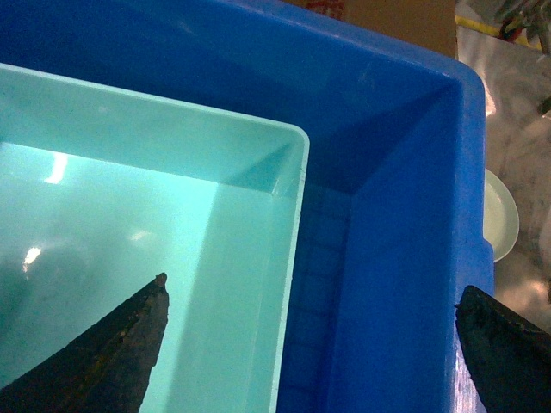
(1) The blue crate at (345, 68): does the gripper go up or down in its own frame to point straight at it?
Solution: Up.
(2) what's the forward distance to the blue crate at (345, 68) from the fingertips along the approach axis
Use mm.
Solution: 160 mm.
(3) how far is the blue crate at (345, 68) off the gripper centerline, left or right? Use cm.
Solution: Right 3.0 cm.
